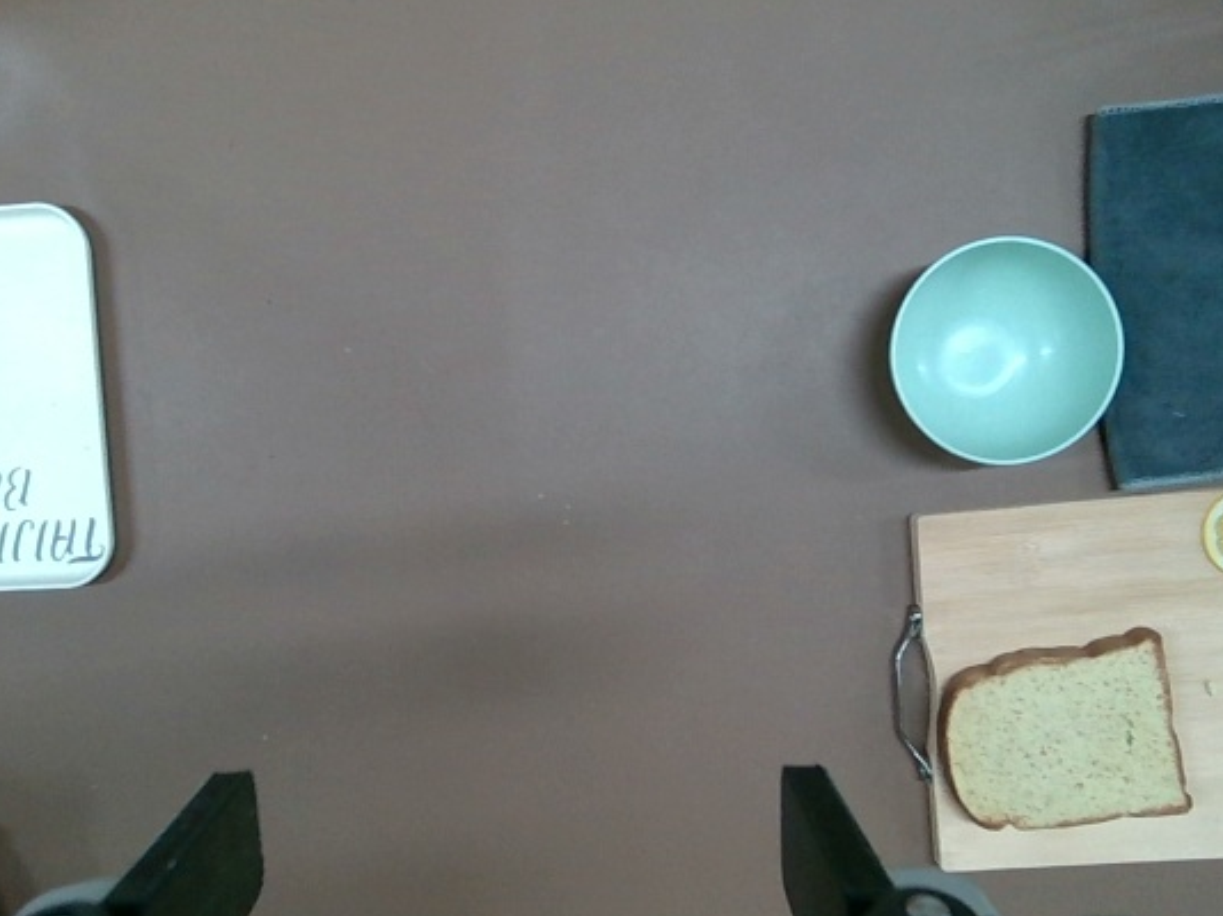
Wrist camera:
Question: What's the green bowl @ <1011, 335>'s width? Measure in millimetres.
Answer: 129 millimetres

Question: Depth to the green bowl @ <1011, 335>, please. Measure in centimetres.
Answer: 55.3 centimetres

